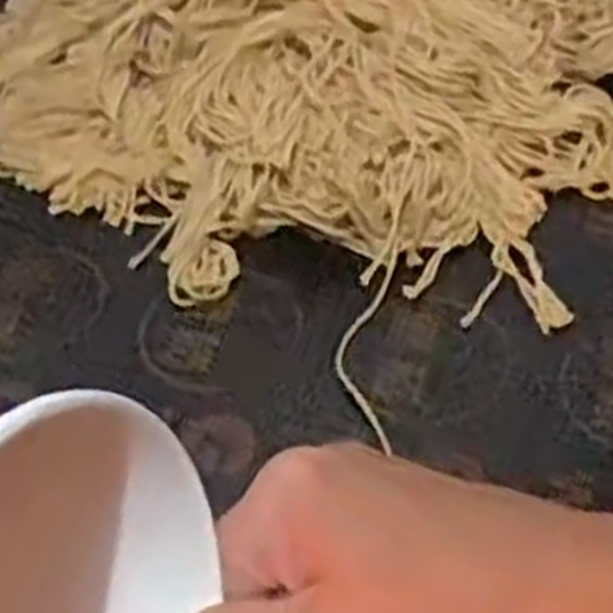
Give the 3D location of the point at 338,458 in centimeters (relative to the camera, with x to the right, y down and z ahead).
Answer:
(0.9, 4.1, 29.2)

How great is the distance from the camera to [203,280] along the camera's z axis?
44.3 centimetres

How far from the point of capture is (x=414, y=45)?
0.472m

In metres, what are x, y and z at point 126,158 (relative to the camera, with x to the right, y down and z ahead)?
(-0.077, -0.063, 0.480)

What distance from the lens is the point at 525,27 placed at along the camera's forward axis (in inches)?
19.49

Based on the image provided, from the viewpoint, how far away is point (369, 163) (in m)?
0.435

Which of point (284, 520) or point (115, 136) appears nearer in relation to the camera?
point (284, 520)

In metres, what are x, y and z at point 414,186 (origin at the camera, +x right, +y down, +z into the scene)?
(0.043, -0.048, 0.435)

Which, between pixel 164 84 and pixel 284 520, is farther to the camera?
pixel 164 84

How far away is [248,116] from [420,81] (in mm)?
74

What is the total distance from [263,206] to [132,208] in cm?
6.3

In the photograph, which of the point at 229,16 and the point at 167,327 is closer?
the point at 167,327

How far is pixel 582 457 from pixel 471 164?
0.136 metres

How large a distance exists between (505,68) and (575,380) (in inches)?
6.14

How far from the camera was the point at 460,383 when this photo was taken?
1.316 ft

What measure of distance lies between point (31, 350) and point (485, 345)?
174mm

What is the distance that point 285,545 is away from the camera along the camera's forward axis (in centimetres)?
28.5

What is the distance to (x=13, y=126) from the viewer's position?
49.8 centimetres

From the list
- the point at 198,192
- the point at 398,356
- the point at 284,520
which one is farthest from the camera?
the point at 198,192

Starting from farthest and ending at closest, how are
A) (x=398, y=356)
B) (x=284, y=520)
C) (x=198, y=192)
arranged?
1. (x=198, y=192)
2. (x=398, y=356)
3. (x=284, y=520)

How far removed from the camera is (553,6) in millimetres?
502

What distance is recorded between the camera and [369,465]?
0.291 metres

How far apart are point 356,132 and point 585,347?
12.3cm
